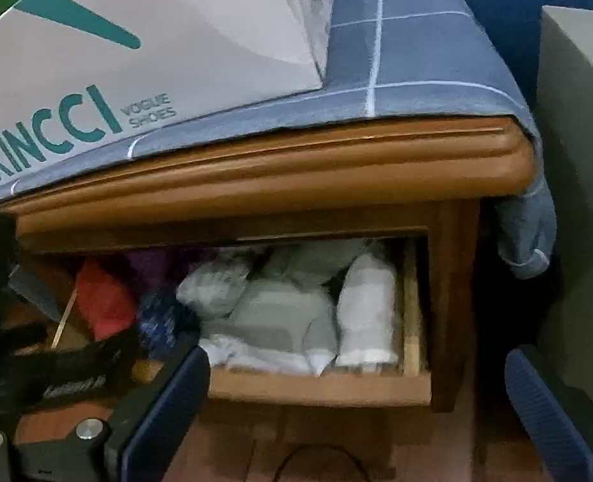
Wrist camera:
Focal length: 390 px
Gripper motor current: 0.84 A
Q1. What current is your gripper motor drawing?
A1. My gripper motor is drawing 0.84 A.

Q2. Camera distance of the shoe box at 139,59, in centimeters? A rough figure will do.
A2. 18 centimetres from the camera.

Q3. Which of these is closer to the viewer: the spot at pixel 342,40 or the spot at pixel 169,400?
A3. The spot at pixel 169,400 is closer to the camera.

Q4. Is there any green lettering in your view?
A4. Yes, there is green lettering on a white surface.

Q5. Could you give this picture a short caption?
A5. Open wooden drawer of folded fabric items

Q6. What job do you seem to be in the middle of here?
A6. I seem to be putting away or taking out small fabric items in a drawer.

Q7. the blue cloth at 407,45 or the red garment at 106,295 nearer to camera
A7. That's the blue cloth.

